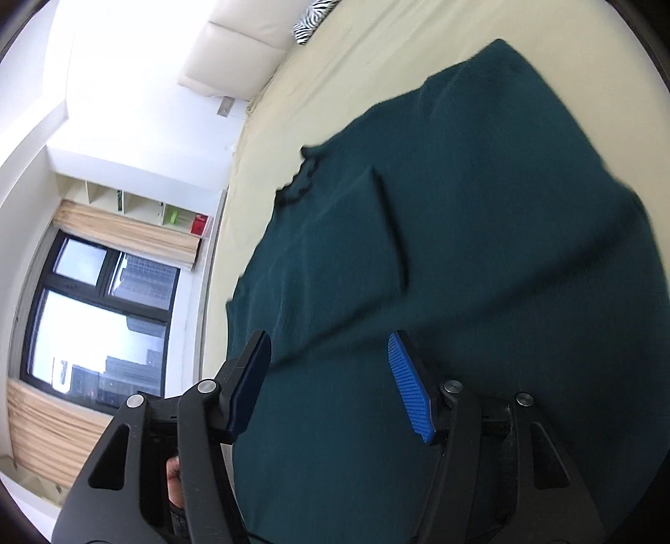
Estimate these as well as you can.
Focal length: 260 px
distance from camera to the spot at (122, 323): 206.3 cm.
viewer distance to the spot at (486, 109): 10.7 cm.
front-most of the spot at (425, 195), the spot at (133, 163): The spot at (425, 195).
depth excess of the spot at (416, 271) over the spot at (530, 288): 5.7 cm.
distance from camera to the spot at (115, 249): 205.2 cm.
